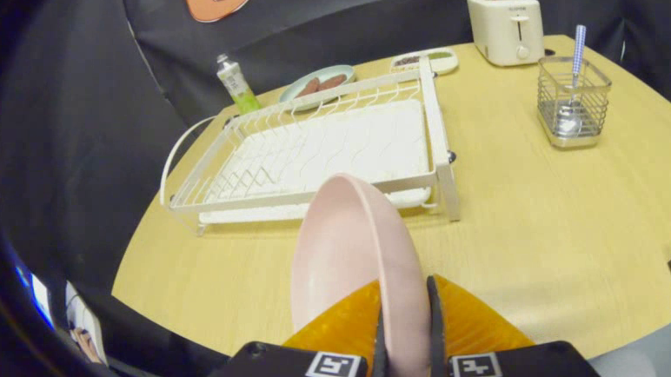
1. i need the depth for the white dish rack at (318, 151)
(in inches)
16.9 inches
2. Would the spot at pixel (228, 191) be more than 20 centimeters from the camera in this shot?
yep
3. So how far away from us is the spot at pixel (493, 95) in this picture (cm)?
40.2 centimeters
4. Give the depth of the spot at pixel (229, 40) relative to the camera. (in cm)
76.3 centimeters
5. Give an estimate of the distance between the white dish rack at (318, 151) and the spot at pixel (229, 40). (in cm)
68.7 centimeters
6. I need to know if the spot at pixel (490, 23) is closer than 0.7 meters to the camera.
yep
